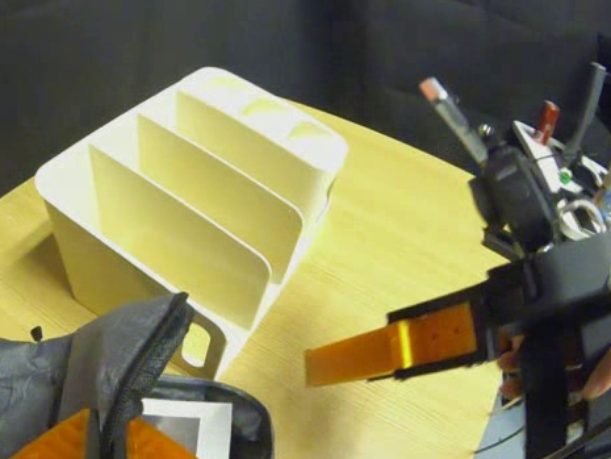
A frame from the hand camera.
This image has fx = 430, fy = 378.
**Question:** Determine whether the counter seen at <390, 242> is positioned at a distance of less than 1.1 m from the camera. Return a boolean.
**Answer:** true

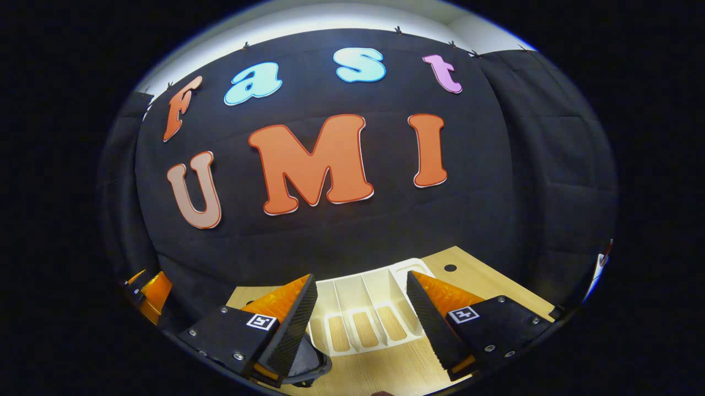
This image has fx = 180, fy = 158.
**Question:** Determine whether the white bookshelf seen at <366, 308> is positioned at a distance of less than 0.2 m from the camera. Return a boolean.
**Answer:** false

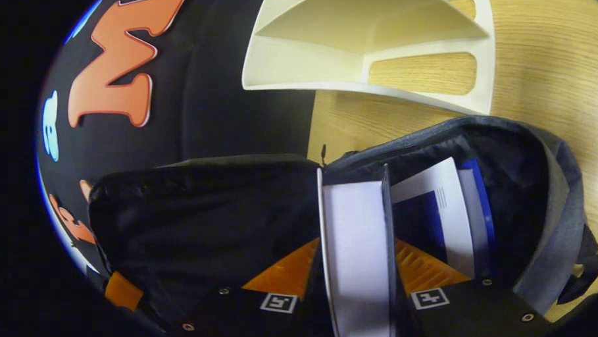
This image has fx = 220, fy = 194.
**Question:** Determine whether pixel <355, 79> is positioned at a distance of less than 0.7 m from the camera. Return a boolean.
**Answer:** true

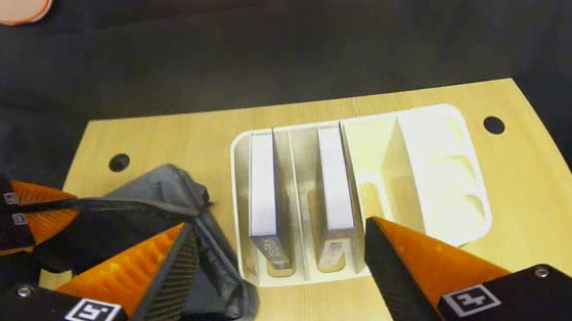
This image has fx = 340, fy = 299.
**Question:** Determine whether pixel <536, 128> is positioned at a distance of less than 0.3 m from the camera. Return a boolean.
**Answer:** false

